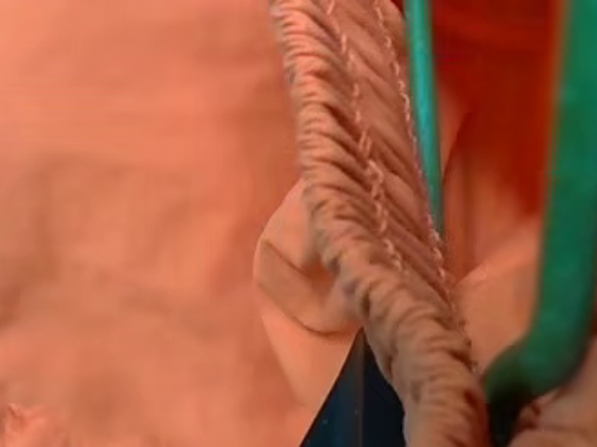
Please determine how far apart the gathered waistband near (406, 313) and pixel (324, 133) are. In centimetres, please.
Best guess: 2 cm.

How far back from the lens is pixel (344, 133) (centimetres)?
Maybe 7 cm.

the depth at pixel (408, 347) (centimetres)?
The depth is 6 cm.

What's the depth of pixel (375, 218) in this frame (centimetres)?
Depth: 7 cm.

